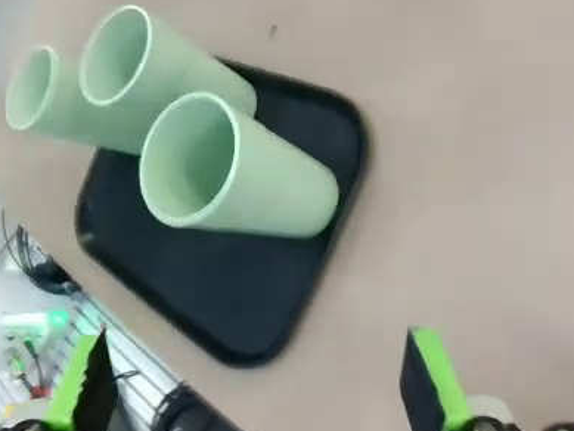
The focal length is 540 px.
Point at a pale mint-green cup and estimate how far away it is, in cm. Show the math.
Pixel: (188, 174)
Opposite edges: (205, 228), (269, 130)
Size in the image = √((269 − 205)² + (228 − 130)²) = 117 px
Real size ≈ 7.9 cm
Distance = focal length × real size / size in the image = 540 × 7.9 / 117 = 36.5 cm
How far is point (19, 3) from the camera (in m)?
2.895
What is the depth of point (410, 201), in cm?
41.7
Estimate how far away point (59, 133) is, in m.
0.514
